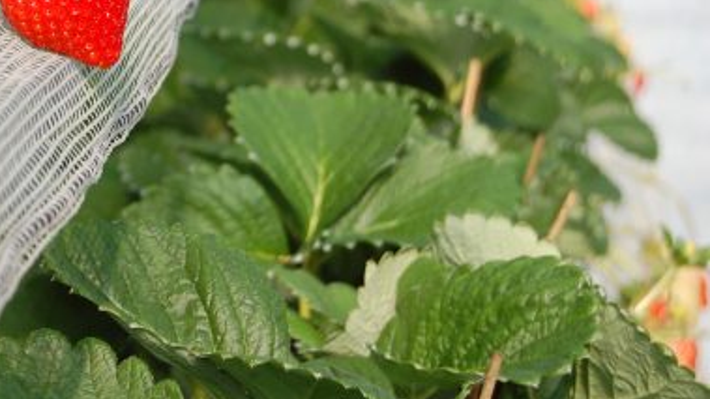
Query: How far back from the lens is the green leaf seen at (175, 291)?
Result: The camera is 0.704 meters from the green leaf seen at (175, 291).
